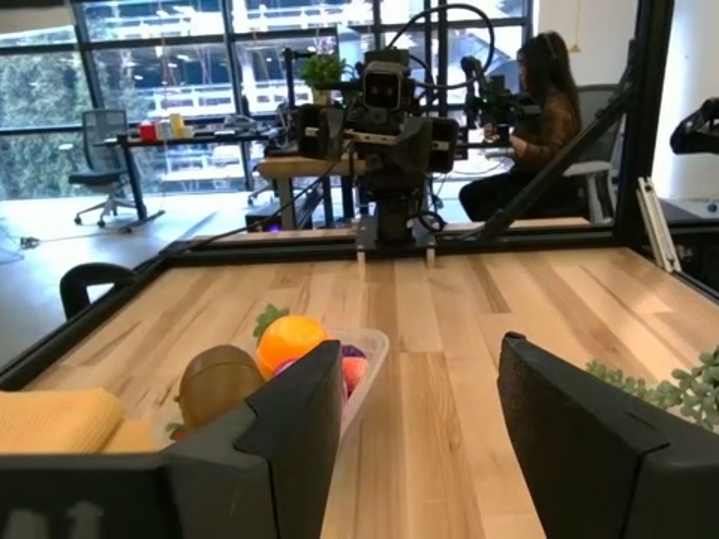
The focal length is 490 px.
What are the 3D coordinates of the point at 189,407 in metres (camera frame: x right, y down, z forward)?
(-0.097, 0.079, 0.279)

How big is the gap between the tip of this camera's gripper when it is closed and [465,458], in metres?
0.262

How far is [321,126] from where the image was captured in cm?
57.0

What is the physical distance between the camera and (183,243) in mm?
850

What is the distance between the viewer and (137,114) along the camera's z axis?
416.7 centimetres

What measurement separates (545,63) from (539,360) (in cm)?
215.6

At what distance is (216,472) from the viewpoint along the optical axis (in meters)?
0.044

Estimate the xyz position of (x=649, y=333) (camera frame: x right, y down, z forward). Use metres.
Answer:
(0.294, 0.065, 0.481)

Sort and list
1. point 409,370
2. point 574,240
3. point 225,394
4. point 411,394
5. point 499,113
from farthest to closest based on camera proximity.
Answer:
point 499,113
point 574,240
point 409,370
point 411,394
point 225,394

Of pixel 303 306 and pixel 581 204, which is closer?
pixel 303 306

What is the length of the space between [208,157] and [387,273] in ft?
12.596

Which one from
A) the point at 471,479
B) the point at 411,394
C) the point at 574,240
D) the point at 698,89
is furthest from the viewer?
the point at 698,89

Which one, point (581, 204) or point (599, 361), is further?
point (581, 204)

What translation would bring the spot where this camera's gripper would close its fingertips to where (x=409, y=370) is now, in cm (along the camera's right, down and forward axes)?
(3.4, 7.4, 34.1)

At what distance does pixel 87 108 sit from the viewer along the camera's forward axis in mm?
4182

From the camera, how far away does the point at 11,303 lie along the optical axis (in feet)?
9.591

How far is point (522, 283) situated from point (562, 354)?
18.4cm

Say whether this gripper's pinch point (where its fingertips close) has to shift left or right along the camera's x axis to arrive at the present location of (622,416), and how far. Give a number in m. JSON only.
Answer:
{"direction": "right", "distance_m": 0.023}

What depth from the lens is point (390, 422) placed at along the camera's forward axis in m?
0.381

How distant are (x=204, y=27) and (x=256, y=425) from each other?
14.813 feet

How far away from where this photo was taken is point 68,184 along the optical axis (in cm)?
440.2

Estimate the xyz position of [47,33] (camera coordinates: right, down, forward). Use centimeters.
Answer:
(-254.0, -191.8, 399.6)

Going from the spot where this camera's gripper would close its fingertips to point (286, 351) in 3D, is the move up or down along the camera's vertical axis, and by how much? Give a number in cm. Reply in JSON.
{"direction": "down", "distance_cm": 3.6}

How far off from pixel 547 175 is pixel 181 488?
788 mm

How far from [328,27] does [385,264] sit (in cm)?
369.5

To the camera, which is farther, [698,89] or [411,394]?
[698,89]

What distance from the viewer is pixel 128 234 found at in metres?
3.942
